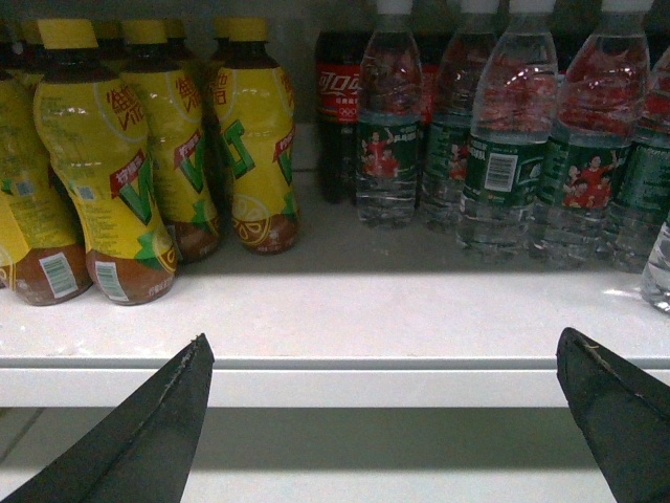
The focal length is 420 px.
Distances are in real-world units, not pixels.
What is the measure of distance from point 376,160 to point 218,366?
0.247 metres

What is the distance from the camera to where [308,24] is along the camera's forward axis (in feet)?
1.662

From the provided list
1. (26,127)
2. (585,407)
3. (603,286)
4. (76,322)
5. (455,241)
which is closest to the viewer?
(585,407)

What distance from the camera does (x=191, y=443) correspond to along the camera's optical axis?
3.46 inches

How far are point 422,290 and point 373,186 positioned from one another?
133 mm

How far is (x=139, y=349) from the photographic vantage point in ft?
0.989

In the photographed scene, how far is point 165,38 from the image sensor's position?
0.326m

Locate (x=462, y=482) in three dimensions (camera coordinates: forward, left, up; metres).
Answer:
(0.443, -0.125, -0.235)

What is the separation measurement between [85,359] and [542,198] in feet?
1.275

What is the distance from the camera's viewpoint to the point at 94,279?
33.0 cm

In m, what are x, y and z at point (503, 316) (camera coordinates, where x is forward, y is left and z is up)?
(0.337, -0.127, -0.045)

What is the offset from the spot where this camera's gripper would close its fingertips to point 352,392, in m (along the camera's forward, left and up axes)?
(0.195, 0.003, -0.070)

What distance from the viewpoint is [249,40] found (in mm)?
333

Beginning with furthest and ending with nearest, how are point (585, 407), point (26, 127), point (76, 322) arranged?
point (76, 322), point (26, 127), point (585, 407)

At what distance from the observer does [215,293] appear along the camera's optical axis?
361 mm

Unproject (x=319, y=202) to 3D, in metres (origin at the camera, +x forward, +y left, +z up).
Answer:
(0.526, 0.030, 0.072)

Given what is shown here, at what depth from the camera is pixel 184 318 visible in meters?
0.332

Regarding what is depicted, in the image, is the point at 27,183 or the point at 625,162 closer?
the point at 27,183

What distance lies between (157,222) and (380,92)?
0.229m

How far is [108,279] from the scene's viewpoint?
1.060 feet

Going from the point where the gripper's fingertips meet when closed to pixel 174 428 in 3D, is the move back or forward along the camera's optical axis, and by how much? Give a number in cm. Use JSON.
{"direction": "back", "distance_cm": 2.0}

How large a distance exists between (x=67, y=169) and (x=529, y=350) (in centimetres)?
34.2

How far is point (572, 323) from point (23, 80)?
0.437 m

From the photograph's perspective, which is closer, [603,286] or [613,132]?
[613,132]

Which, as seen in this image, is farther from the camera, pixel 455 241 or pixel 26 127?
pixel 455 241

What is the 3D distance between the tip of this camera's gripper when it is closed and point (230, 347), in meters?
0.228

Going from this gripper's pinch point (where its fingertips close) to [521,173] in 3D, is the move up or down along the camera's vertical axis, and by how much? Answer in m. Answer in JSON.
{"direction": "up", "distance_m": 0.096}
